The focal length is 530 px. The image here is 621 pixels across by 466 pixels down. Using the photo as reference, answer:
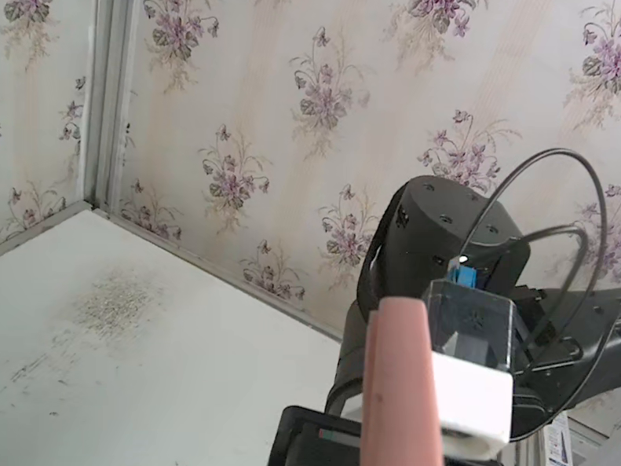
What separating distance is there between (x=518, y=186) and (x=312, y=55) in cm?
34.0

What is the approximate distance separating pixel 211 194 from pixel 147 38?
0.237m

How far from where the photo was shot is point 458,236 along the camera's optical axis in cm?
24.7

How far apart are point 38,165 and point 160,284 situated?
24.0 centimetres

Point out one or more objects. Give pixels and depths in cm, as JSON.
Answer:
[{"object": "pink case", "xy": [400, 431], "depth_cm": 7.4}]

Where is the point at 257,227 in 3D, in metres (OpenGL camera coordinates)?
(-0.079, 0.008, -0.909)

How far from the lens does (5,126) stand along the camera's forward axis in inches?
30.59

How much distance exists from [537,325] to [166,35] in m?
0.701

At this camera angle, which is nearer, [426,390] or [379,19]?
[426,390]

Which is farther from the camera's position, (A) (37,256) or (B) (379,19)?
(A) (37,256)

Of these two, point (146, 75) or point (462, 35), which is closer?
point (462, 35)

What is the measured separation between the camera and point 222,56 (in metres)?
0.810

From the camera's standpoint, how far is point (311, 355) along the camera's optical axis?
789 mm

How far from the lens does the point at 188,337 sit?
76.0 cm

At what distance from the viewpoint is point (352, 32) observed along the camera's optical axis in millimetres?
725

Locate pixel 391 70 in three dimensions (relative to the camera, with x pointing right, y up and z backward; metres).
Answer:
(0.116, 0.210, -0.725)

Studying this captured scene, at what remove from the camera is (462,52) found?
68.0cm

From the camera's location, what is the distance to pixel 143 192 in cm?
96.5
